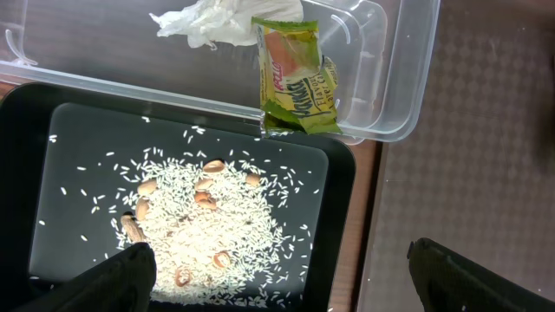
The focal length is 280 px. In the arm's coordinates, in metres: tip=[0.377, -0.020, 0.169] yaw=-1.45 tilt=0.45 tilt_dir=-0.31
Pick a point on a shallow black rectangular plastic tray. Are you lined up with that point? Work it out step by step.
Shallow black rectangular plastic tray: pixel (31, 102)
Going straight down, the gripper lands at: (241, 183)
Error right in the picture ≈ -0.158 m
Error up in the picture ≈ 0.068 m
Picture right, in the arm's axes = (cos(yaw), sin(yaw)) = (cos(-1.45), sin(-1.45)) = (0.121, -0.993)
Picture up, in the arm's axes = (-sin(yaw), cos(yaw)) = (0.993, 0.121)
Move = error right · picture right + error up · picture up = -0.158 · (0.121, -0.993) + 0.068 · (0.993, 0.121) = (0.048, 0.165) m
Goal = tip + move = (0.377, -0.020) + (0.048, 0.165) = (0.425, 0.145) m
Length of the move = √(0.048² + 0.165²) = 0.172 m
Lined up (within 0.02 m)? 0.172 ≥ 0.02, so no
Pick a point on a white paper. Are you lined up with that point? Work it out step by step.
White paper: pixel (212, 21)
Going straight down, the gripper lands at: (241, 183)
Error right in the picture ≈ -0.025 m
Error up in the picture ≈ 0.130 m
Picture right, in the arm's axes = (cos(yaw), sin(yaw)) = (cos(-1.45), sin(-1.45)) = (0.121, -0.993)
Picture up, in the arm's axes = (-sin(yaw), cos(yaw)) = (0.993, 0.121)
Move = error right · picture right + error up · picture up = -0.025 · (0.121, -0.993) + 0.130 · (0.993, 0.121) = (0.126, 0.041) m
Goal = tip + move = (0.377, -0.020) + (0.126, 0.041) = (0.503, 0.021) m
Length of the move = √(0.126² + 0.041²) = 0.133 m
Lined up (within 0.02 m)? 0.133 ≥ 0.02, so no
